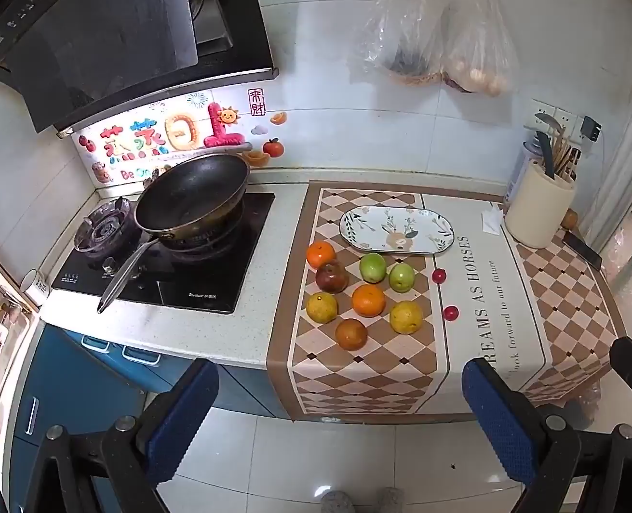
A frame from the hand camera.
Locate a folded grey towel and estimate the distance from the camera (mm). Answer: not in the image
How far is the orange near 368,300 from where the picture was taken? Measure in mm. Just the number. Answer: 532
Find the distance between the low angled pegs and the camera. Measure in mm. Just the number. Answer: low angled pegs not visible
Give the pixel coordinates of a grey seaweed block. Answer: not in this picture
